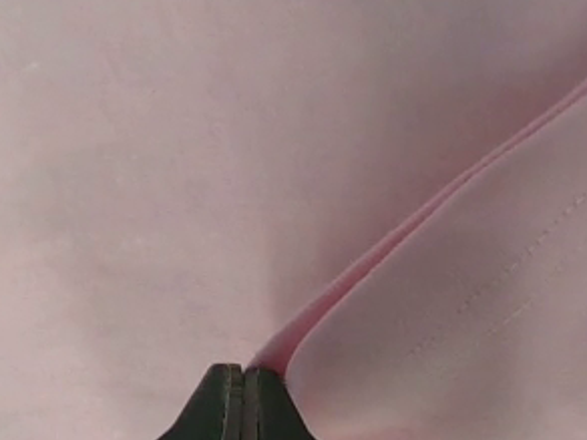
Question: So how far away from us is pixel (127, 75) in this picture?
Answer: Around 171 millimetres

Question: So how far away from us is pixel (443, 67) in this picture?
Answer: Around 145 millimetres

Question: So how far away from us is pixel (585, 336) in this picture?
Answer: Around 146 millimetres

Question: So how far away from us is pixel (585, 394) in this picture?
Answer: Around 149 millimetres

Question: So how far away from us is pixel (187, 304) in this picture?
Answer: Around 180 millimetres

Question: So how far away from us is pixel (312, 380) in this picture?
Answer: Around 165 millimetres

